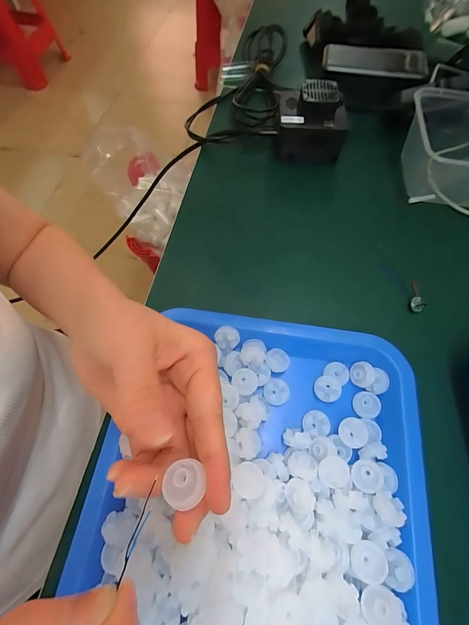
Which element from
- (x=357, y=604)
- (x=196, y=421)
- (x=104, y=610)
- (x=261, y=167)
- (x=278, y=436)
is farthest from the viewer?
(x=261, y=167)

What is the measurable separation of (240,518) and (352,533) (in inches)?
2.95

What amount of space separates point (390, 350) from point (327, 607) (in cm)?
17.2

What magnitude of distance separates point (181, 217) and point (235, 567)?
0.427 m

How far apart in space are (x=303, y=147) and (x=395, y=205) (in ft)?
0.495

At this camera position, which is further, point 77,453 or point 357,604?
point 77,453

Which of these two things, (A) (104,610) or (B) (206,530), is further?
(B) (206,530)

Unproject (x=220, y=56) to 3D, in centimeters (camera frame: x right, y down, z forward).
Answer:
(-5.6, -102.2, 120.0)

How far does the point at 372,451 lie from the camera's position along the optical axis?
0.219 m

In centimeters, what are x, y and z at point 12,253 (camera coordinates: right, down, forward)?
(-19.5, -5.2, 26.5)

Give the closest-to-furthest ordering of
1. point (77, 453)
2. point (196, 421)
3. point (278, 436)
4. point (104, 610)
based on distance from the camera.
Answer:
point (104, 610) → point (196, 421) → point (278, 436) → point (77, 453)

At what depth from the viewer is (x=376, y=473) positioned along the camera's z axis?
21.1 cm

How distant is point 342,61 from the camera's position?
0.360 meters

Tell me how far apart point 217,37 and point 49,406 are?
143.6 cm

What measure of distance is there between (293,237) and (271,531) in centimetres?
37.0

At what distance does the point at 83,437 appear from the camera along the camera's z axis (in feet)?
1.048

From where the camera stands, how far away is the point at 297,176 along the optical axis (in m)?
0.381

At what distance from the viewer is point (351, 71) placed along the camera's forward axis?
356mm

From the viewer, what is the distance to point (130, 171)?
744 mm

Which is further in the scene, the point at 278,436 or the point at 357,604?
the point at 278,436

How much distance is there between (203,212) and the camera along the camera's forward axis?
44.9 centimetres

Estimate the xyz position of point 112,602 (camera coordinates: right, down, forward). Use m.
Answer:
(-0.040, 0.094, 0.097)

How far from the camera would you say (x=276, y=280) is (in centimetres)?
51.5
